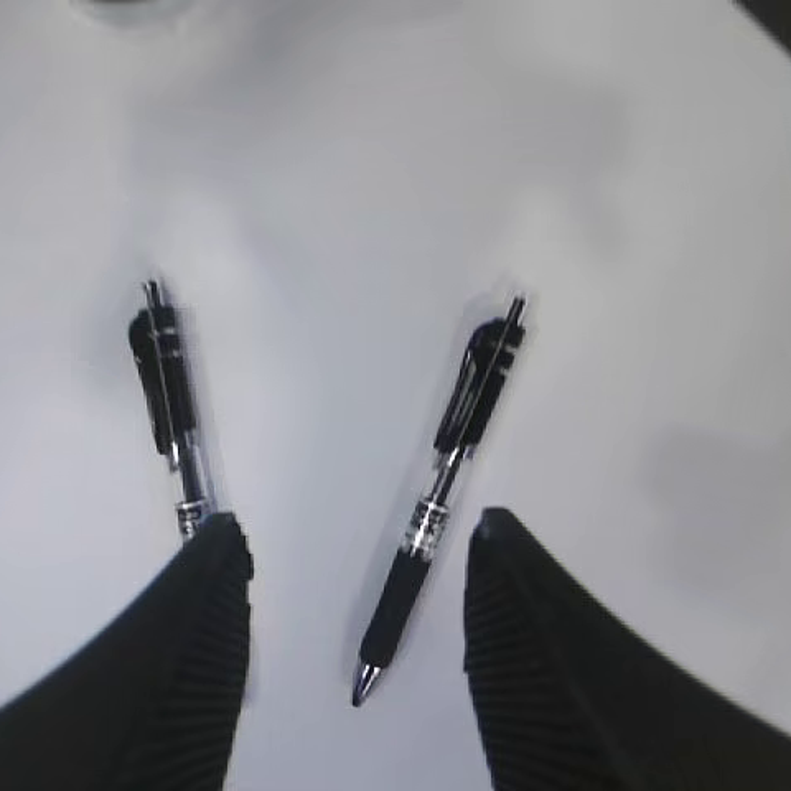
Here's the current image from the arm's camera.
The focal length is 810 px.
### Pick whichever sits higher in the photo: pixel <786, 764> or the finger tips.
The finger tips are higher in the photo.

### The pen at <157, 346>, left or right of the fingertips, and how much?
Probably 0.061 metres left.

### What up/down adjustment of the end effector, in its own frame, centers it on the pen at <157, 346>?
Go 0.031 metres down.

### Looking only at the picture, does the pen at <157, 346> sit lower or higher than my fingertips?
In the picture, the pen at <157, 346> appears higher than the fingertips.

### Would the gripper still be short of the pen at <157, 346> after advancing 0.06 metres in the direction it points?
yes

